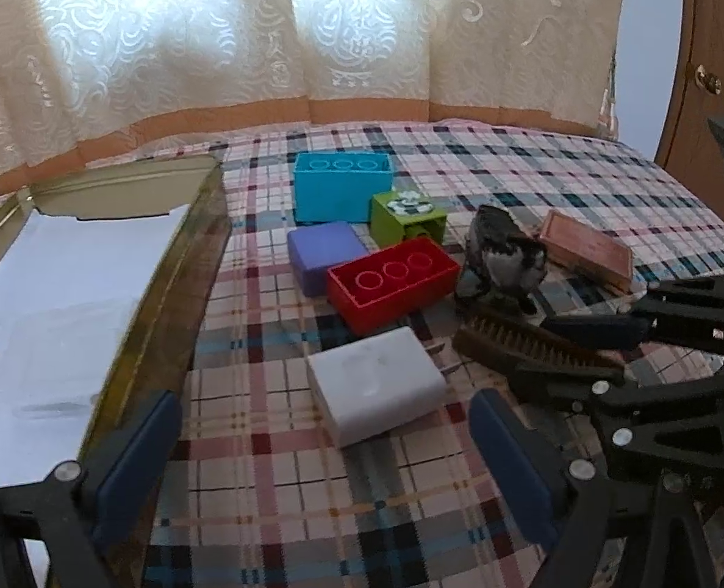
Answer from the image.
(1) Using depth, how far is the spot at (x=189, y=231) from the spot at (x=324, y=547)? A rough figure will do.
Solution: 15 centimeters
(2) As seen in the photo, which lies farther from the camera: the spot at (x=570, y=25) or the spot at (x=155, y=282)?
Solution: the spot at (x=570, y=25)
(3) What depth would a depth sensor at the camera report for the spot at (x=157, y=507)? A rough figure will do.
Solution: 11 centimeters
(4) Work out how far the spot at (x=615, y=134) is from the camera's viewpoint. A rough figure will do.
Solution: 51 centimeters
